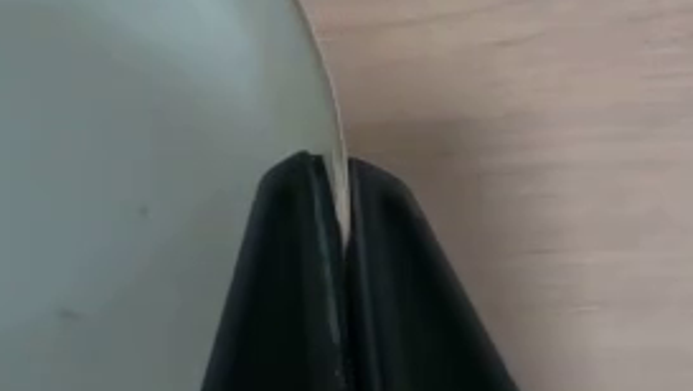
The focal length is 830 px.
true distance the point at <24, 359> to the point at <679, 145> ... 122 mm
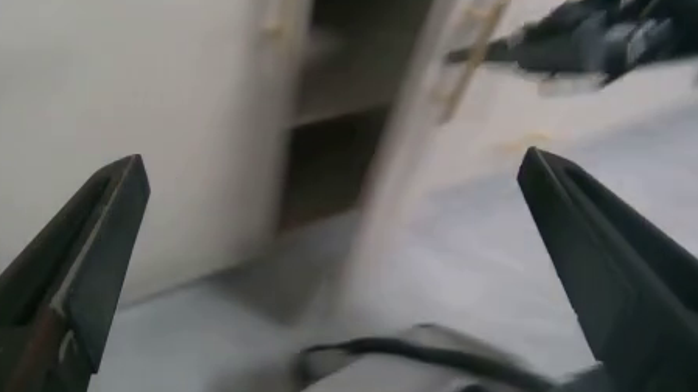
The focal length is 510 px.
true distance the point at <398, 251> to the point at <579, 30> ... 731 mm
